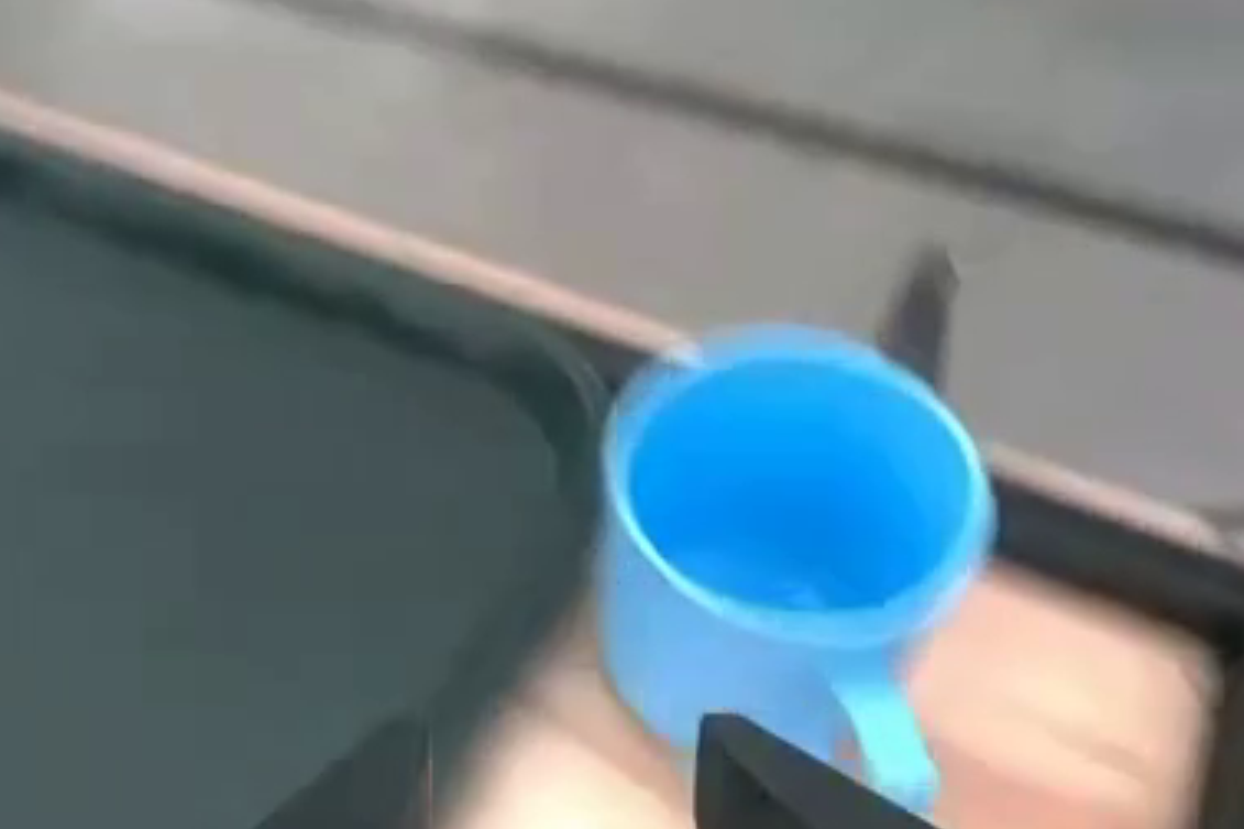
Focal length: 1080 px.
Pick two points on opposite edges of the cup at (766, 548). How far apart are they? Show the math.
Physical size ≈ 7.8 cm
Opposite edges: (602, 513), (963, 592)
Apparent size = √((963 - 602)² + (592 - 513)²) = 370 px
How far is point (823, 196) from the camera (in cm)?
164.9
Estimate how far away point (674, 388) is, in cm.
27.0
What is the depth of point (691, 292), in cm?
154.1
